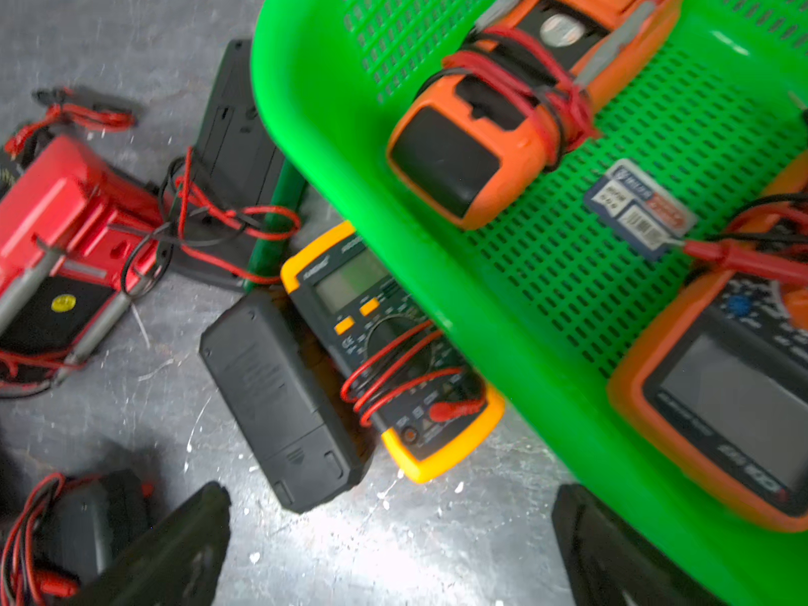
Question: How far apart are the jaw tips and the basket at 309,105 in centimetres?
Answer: roughly 16.0 centimeters

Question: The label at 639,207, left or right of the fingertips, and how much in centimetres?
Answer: right by 14.2 centimeters

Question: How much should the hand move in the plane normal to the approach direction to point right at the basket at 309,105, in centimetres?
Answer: left by 4.4 centimeters, then up by 9.4 centimeters

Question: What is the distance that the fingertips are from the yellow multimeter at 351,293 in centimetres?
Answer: roughly 11.9 centimeters

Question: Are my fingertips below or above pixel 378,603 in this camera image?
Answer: above

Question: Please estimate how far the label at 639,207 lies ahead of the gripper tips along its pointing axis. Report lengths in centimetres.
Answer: roughly 14.4 centimeters

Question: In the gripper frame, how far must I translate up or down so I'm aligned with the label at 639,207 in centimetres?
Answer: up by 4.6 centimeters

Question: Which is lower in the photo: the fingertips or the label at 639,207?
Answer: the fingertips

